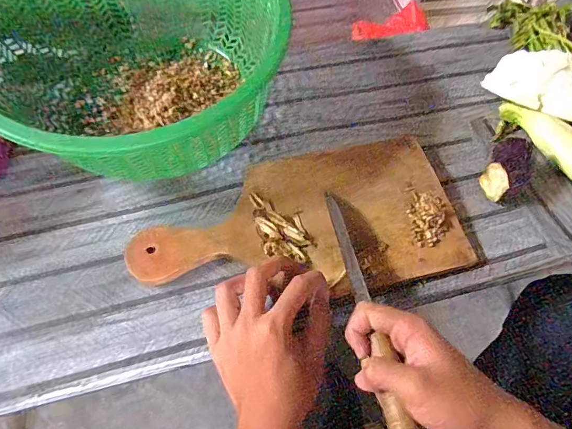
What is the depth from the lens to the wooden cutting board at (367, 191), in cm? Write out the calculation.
Opposite edges: (123, 259), (449, 200)
Physical span across the view ≈ 36.0 cm
Span in the image = √((449 − 123)² + (259 − 200)²) = 331 px
Focal length ≈ 400 px
Depth = focal length × physical span / span in the image = 400 × 36.0 / 331 = 43.5 cm
